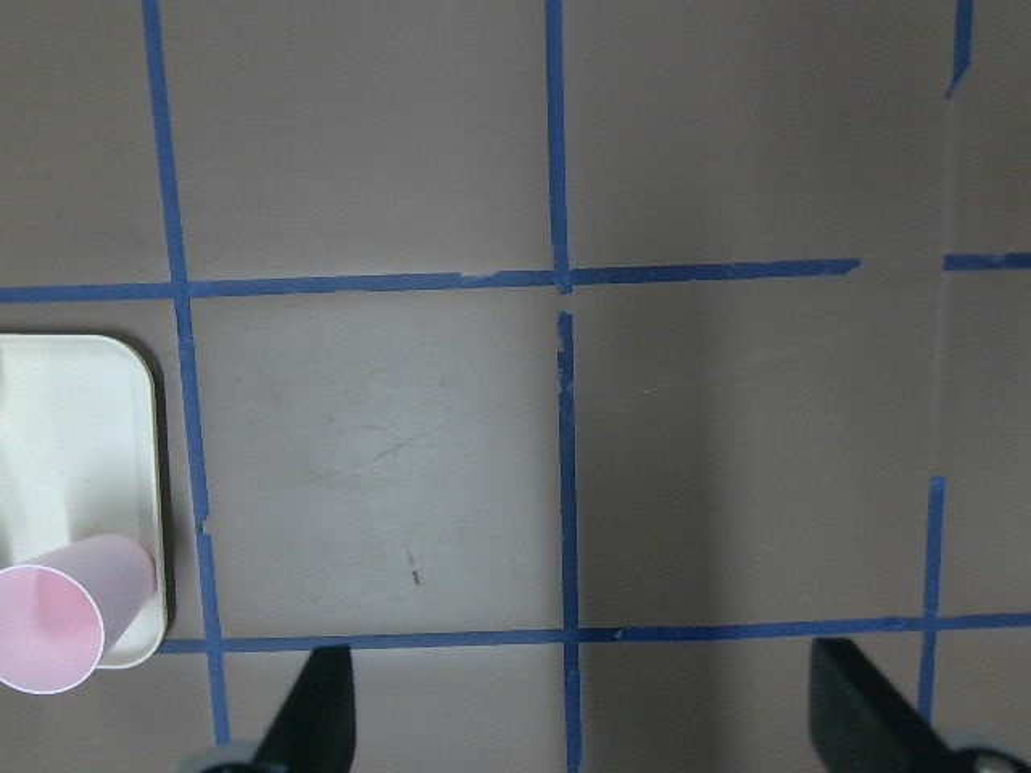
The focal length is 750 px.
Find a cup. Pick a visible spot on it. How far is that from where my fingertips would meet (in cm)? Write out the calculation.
Where the fingertips would meet: at (577, 657), depth ≈ 16.0 cm
Cup: at (70, 603), depth ≈ 47.5 cm
Ahead = object depth − fingertip depth = 47.5 − 16.0 = 31.5 cm
Right of the fingertips ≈ -29.9 cm
Down from the fingertips ≈ 7.9 cm
Total distance = √(ahead² + right² + down²) = √(31.5² + (-29.9)² + 7.9²) = 44.1 cm
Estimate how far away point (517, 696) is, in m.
0.51
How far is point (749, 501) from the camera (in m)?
0.49
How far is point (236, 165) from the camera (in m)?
0.46
